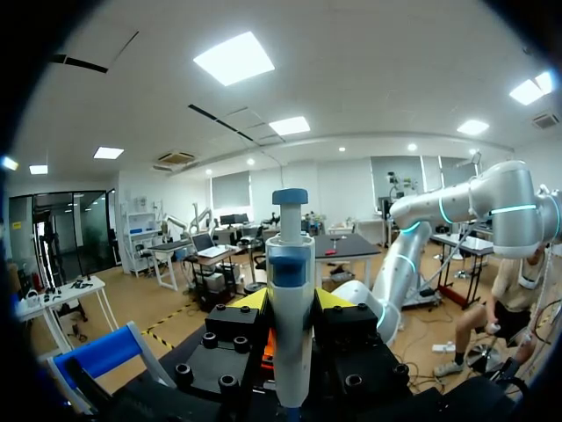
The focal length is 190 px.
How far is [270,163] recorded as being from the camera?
16.274 feet

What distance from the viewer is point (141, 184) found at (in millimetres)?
3663

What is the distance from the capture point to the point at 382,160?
15.036ft

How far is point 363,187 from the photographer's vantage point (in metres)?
4.780

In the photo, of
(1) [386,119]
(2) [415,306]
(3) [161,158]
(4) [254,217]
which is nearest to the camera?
(2) [415,306]

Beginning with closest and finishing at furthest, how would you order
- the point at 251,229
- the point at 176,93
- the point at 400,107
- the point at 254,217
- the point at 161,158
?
the point at 176,93, the point at 400,107, the point at 161,158, the point at 251,229, the point at 254,217

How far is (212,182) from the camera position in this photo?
19.336 ft

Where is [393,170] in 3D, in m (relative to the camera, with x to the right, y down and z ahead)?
(2.902, -1.384, 4.546)

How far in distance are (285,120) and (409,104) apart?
6.335 feet

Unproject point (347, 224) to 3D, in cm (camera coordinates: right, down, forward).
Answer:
(114.7, 8.8, 365.4)

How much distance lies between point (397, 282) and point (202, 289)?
2.680m

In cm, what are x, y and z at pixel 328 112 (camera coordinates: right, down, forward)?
(57.8, -163.0, 243.4)

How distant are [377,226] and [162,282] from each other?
17.062ft

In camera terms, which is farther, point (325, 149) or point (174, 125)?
point (325, 149)

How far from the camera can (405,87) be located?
152.9cm

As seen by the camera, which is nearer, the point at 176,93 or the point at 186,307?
the point at 176,93

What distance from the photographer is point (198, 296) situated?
2456mm

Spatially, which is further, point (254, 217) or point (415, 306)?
point (254, 217)

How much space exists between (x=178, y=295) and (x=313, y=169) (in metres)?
4.421

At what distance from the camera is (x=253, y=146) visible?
3.792m

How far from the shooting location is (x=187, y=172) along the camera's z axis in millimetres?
4607

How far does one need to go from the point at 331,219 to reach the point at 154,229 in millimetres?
4770

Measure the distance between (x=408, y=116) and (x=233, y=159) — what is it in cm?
384.2
